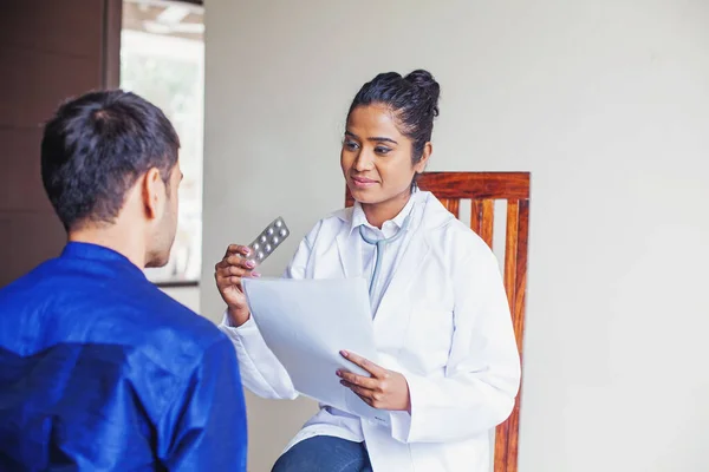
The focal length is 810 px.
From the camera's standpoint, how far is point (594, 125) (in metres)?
1.76

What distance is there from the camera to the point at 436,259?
5.01 ft

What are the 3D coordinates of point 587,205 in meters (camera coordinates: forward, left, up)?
(1.78, -0.52, 0.07)

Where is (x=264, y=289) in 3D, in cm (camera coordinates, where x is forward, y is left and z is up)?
(133, 15, -9)

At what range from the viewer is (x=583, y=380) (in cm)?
181

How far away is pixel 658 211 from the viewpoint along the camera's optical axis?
5.54 ft

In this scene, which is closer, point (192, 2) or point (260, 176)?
point (260, 176)

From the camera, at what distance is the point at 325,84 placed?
7.59 feet

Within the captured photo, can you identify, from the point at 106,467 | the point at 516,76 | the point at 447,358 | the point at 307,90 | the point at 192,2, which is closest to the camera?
the point at 106,467

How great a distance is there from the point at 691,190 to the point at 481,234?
43 cm

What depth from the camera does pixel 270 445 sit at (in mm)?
2516

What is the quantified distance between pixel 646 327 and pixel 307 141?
1.10 m

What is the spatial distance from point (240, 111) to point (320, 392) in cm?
132

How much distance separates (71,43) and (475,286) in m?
3.12

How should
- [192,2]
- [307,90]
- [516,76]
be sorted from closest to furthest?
1. [516,76]
2. [307,90]
3. [192,2]

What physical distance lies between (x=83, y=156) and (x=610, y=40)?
4.05ft

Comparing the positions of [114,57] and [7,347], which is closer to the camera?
[7,347]

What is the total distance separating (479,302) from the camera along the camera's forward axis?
4.78ft

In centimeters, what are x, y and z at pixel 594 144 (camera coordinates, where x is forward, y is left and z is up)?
(176, -53, 20)

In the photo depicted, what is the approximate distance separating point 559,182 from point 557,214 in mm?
72

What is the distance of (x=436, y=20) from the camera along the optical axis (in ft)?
6.65

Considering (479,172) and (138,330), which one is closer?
(138,330)

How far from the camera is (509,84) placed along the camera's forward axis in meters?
1.89
